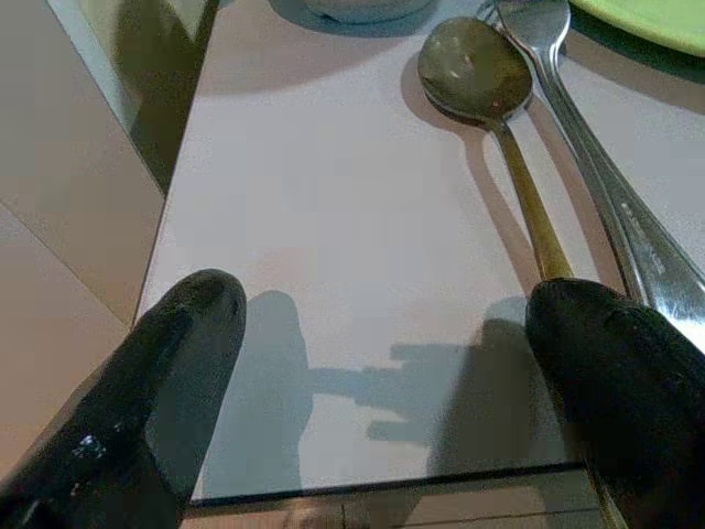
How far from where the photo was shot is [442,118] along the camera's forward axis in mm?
145

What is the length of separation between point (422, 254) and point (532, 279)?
1.12 inches

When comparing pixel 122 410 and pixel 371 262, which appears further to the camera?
pixel 371 262

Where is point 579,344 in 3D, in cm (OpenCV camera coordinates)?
(4.1, 1.6, 8.0)

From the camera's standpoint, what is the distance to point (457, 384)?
10.0 centimetres

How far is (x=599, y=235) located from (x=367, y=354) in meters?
0.068

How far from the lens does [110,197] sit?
22.5 cm

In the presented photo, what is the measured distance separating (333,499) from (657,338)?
0.219 ft

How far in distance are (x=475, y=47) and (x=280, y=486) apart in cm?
13.7

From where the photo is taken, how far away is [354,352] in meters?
0.106

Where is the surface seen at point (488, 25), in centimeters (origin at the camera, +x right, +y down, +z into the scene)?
(4.5, -7.7, 14.6)

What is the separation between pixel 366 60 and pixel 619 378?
0.140 meters

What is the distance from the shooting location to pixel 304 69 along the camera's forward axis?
16.7 cm

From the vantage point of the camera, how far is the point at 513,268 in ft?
0.373

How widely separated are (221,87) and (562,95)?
119 millimetres

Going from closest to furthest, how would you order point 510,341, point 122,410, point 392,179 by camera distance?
point 122,410
point 510,341
point 392,179

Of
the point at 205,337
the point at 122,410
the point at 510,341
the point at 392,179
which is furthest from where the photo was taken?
the point at 392,179

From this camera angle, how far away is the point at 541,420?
0.307 ft

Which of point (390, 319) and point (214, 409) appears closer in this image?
point (214, 409)

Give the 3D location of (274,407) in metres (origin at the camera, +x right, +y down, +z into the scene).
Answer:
(-0.018, 0.034, 0.100)

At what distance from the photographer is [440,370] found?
102 millimetres

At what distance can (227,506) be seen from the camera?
3.56 inches

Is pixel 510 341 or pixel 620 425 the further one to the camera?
pixel 510 341
